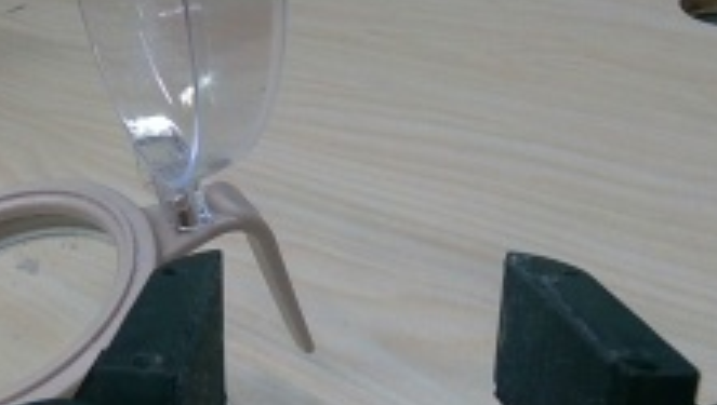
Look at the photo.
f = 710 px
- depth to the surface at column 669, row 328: 24 centimetres
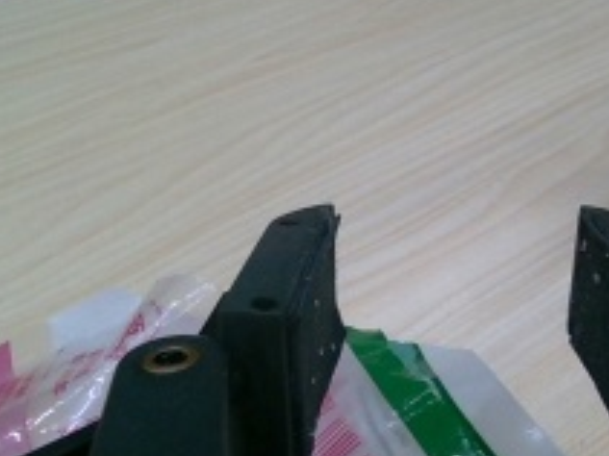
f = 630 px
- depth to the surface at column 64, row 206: 31 centimetres
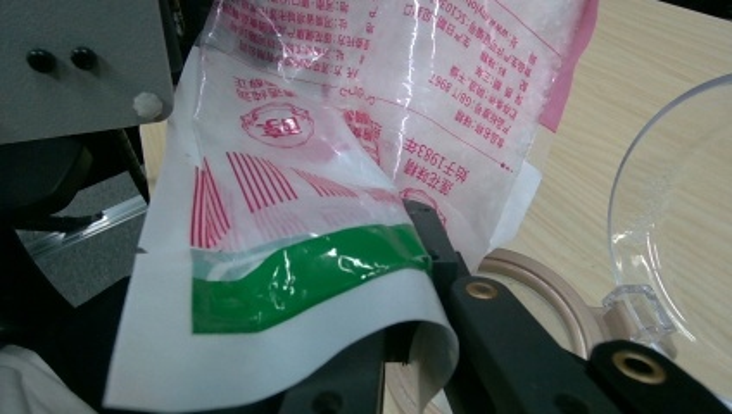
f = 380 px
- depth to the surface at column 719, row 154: 28 centimetres
